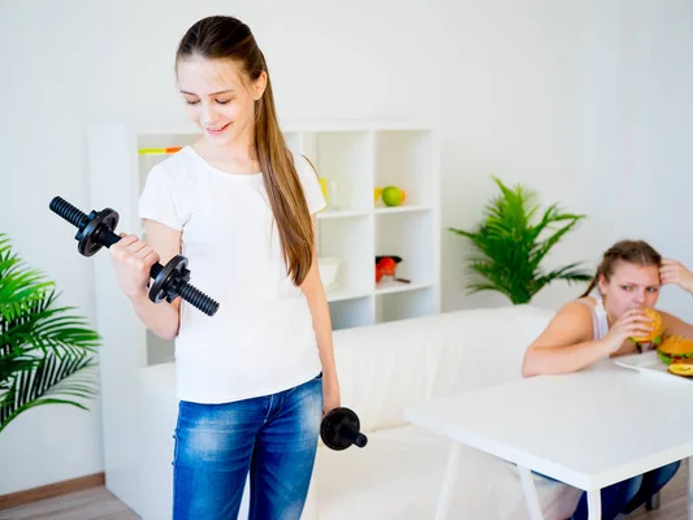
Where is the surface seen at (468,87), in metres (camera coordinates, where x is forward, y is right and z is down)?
(4.83, 0.61, -0.87)

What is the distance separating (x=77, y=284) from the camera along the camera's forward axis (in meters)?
3.71

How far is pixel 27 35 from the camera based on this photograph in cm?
351

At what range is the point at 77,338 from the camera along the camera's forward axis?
3.09 metres

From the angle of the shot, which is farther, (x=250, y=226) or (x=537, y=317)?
(x=537, y=317)

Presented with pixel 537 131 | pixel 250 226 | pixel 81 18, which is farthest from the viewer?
pixel 537 131

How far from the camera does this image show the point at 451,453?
2485 mm

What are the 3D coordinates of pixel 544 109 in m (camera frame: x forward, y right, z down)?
(5.20, 1.07, -0.81)

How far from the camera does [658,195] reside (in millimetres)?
5382

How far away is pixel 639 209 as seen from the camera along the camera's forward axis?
546 cm

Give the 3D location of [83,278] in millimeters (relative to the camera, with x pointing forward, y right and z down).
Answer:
(3724, -1018, 73)

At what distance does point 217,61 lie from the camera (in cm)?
168

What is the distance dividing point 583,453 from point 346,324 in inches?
86.0

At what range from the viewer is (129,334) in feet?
11.6

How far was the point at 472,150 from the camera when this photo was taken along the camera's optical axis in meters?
4.88

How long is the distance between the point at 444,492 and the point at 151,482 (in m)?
1.07

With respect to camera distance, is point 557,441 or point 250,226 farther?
point 557,441

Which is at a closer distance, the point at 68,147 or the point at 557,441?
the point at 557,441

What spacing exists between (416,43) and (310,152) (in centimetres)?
92

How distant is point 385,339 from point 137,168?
3.54 ft

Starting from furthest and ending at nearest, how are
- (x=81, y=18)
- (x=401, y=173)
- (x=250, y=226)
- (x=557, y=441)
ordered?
1. (x=401, y=173)
2. (x=81, y=18)
3. (x=557, y=441)
4. (x=250, y=226)

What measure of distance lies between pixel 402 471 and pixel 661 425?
946mm

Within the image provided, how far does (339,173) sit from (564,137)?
1745 millimetres
